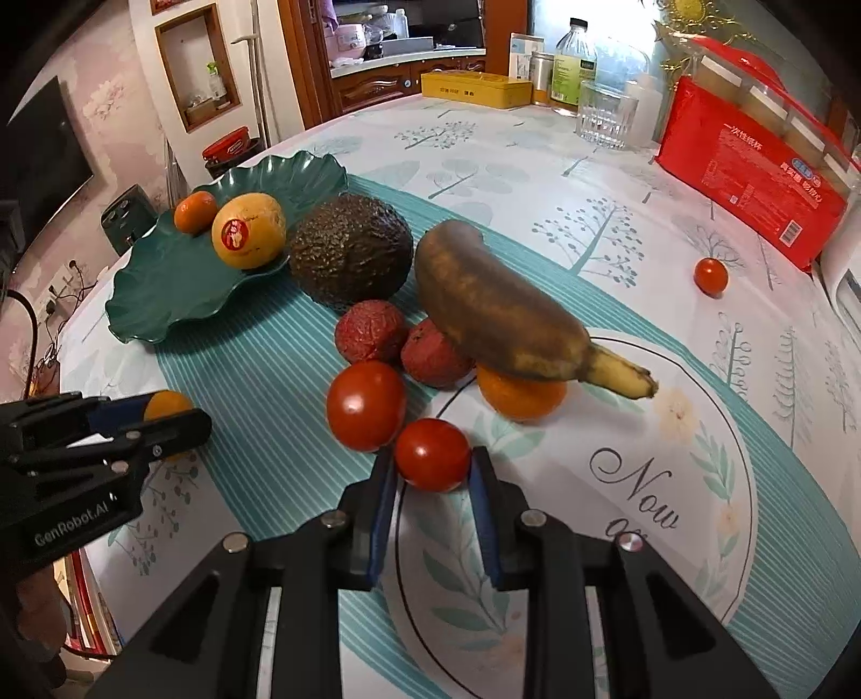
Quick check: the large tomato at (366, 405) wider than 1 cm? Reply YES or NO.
YES

